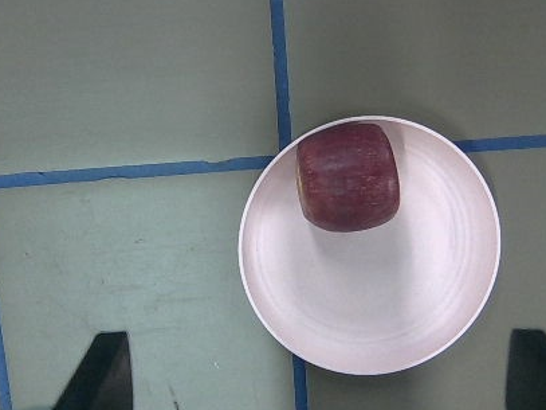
Prompt: What is the direct line distance between the surface at [325, 194] and the surface at [305, 26]? (in centimeters)
Response: about 13.9 cm

Prompt: How far away from the viewer does the surface at [305, 26] sit? (in centimeters)
Response: about 46.6 cm

Prompt: Checking: how far is the surface at [401, 23] from my camera right now? (in centimeters)
Response: about 46.8 cm

Prompt: Could you estimate how far the surface at [122, 264] is from the camera? (in centimeters)
Response: about 49.0 cm

Prompt: At what distance from the camera does the surface at [205, 34] appear? (in centimeters)
Response: about 46.4 cm

Prompt: What's the straight distance from the surface at [122, 264] over to the surface at [205, 34]? (in centimeters)
Response: about 18.7 cm

